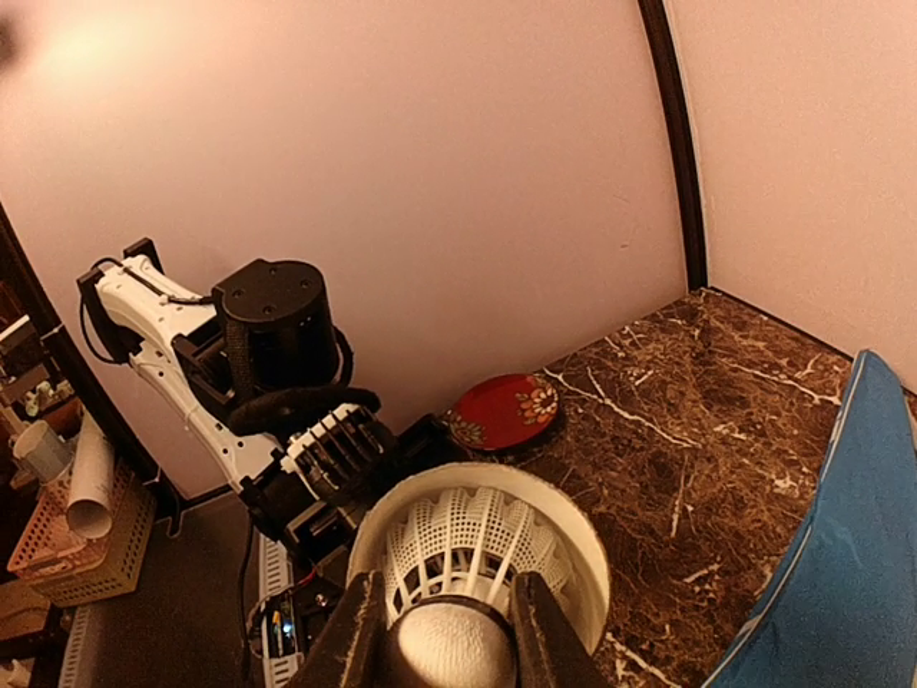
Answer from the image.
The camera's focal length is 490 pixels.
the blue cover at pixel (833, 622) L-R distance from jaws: 32.2 centimeters to the right.
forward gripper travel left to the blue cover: 8.6 centimeters.
